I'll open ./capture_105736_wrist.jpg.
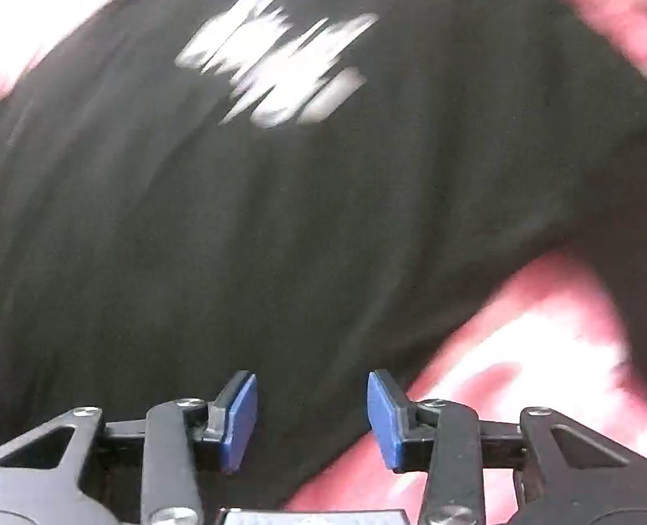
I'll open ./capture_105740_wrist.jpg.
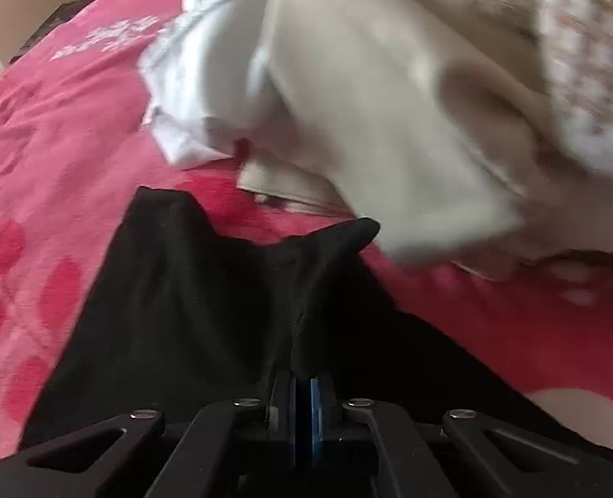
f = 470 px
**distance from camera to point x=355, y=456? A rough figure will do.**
9 centimetres

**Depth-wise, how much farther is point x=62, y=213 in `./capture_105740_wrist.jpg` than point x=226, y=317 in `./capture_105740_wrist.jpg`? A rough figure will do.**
12 centimetres

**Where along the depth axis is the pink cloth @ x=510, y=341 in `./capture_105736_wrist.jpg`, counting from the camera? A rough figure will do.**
22 centimetres

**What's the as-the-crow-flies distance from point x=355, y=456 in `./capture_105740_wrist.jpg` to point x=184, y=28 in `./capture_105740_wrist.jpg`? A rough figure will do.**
24 centimetres

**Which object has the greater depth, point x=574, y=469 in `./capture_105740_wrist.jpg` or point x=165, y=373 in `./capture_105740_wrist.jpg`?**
point x=165, y=373 in `./capture_105740_wrist.jpg`

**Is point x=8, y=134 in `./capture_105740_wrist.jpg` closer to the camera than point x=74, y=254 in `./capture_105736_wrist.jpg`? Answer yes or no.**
no

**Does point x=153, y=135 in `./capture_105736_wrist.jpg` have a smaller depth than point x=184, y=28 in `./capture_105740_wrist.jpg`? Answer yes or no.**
no

